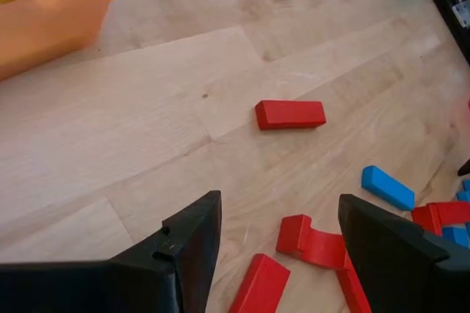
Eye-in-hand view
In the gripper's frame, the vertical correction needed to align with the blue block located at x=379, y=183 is 77 mm down.
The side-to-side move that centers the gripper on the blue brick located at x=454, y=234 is 231 mm right.
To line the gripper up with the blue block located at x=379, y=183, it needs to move 127 mm right.
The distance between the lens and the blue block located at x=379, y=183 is 316 mm.
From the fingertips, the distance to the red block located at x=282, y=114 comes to 172 mm.
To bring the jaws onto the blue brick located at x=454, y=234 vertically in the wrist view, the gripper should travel 147 mm down.
